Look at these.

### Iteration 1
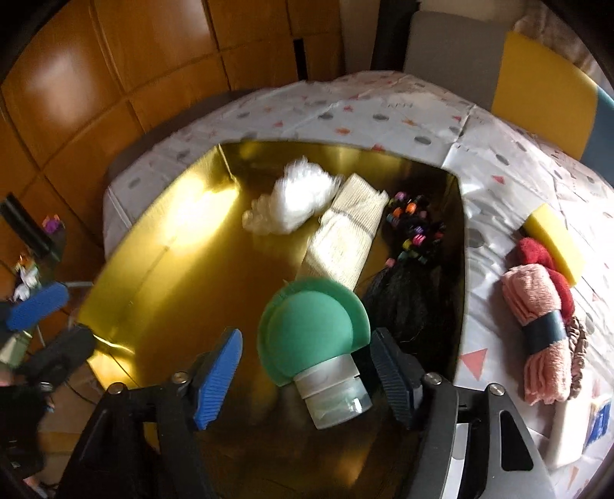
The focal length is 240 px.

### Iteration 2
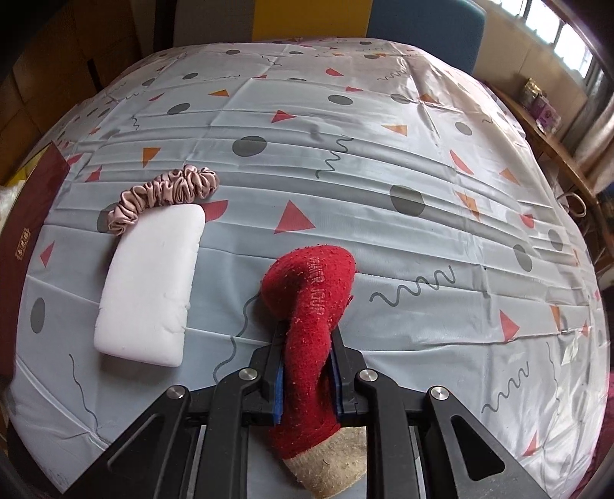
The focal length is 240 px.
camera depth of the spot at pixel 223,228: 0.147m
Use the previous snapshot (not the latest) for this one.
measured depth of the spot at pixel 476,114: 0.337m
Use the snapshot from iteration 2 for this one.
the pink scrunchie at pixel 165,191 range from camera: 0.125m
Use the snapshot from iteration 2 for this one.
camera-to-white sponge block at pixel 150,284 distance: 0.105m
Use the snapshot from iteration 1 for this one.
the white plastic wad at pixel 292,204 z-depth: 0.179m
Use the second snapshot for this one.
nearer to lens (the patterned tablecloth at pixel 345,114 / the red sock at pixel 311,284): the red sock
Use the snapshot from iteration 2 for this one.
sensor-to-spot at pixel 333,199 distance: 0.162m
